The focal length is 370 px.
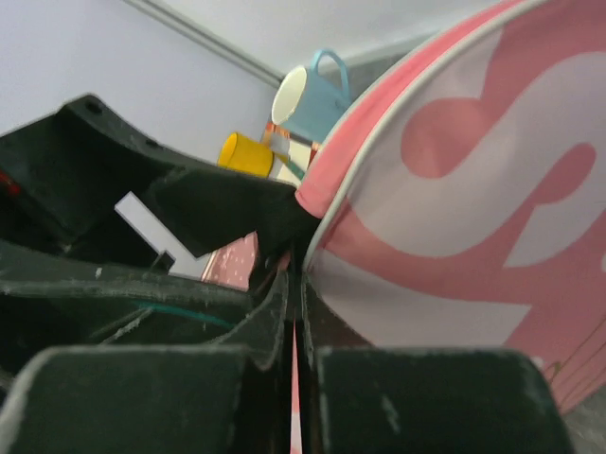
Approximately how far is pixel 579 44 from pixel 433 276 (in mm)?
97

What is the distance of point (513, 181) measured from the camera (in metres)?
0.146

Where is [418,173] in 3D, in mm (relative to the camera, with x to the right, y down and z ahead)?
(43, -20, 136)

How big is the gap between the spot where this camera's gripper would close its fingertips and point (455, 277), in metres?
0.072

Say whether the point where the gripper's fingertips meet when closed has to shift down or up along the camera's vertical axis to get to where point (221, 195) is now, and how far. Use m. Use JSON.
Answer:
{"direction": "up", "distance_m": 0.037}

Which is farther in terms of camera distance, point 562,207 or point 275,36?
point 275,36

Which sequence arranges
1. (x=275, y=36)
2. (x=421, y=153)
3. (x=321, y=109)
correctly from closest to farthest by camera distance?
1. (x=421, y=153)
2. (x=321, y=109)
3. (x=275, y=36)

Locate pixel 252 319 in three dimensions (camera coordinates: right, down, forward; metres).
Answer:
(-0.013, 0.023, 0.095)

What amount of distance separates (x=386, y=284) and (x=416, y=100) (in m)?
0.075

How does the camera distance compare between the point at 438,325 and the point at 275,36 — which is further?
the point at 275,36

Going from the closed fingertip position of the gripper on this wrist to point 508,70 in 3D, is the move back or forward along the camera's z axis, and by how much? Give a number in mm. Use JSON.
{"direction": "back", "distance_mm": 27}

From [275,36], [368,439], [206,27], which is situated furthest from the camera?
[206,27]

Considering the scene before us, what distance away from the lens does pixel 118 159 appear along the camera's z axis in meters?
0.182

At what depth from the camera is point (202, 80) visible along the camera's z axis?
0.819 metres

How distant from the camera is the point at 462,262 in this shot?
0.524 feet

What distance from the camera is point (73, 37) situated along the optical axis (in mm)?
699

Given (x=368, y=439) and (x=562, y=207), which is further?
(x=562, y=207)

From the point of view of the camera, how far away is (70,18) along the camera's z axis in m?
0.689

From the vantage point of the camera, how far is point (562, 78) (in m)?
0.126

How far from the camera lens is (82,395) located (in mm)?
32

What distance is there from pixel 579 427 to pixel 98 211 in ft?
1.025

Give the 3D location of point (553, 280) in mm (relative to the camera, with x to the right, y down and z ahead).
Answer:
(118, 25, 172)

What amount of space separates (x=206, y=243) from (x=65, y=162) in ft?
0.253

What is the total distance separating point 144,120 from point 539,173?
2.629 feet

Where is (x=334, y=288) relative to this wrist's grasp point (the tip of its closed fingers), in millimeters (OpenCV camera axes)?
(16, 4, 4)

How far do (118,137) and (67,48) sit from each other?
70.1 cm

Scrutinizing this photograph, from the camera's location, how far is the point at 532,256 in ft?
0.542
